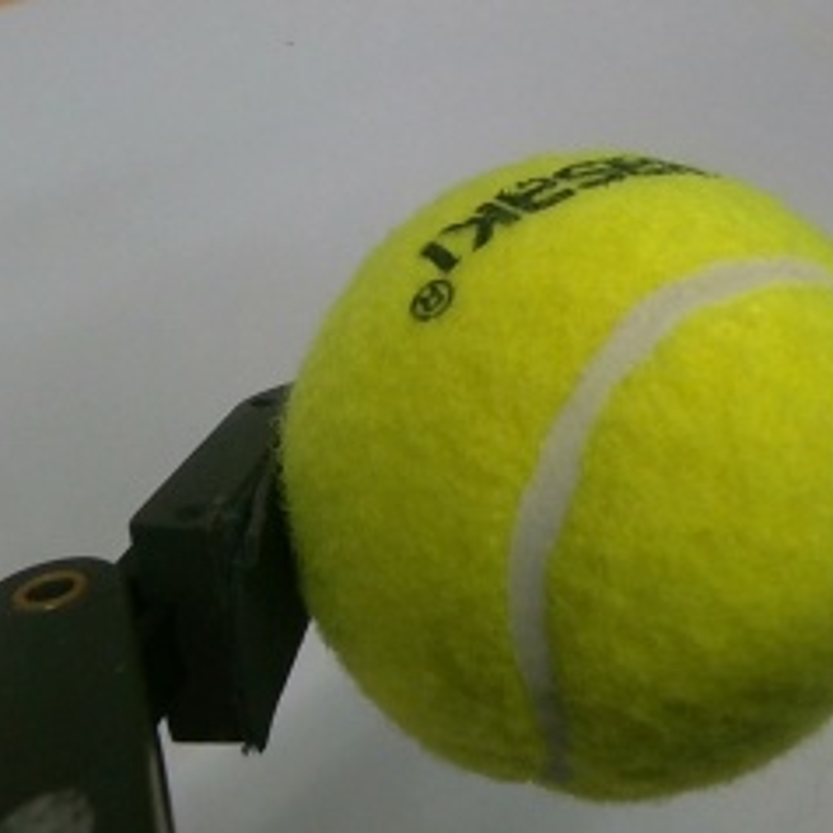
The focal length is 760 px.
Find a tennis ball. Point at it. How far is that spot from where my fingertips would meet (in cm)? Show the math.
Where the fingertips would meet: at (572, 433), depth ≈ 11.2 cm
Tennis ball: at (610, 432), depth ≈ 5.9 cm
Ahead = object depth - fingertip depth = 5.9 - 11.2 = -5.3 cm
Right of the fingertips ≈ -0.2 cm
Down from the fingertips ≈ -0.1 cm
Straight-line distance = sqrt(ahead^2 + right^2 + down^2) = sqrt((-5.3)^2 + (-0.2)^2 + (-0.1)^2) = 5.3 cm
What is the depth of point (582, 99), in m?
0.303
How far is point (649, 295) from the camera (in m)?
0.060
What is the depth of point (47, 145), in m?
0.230
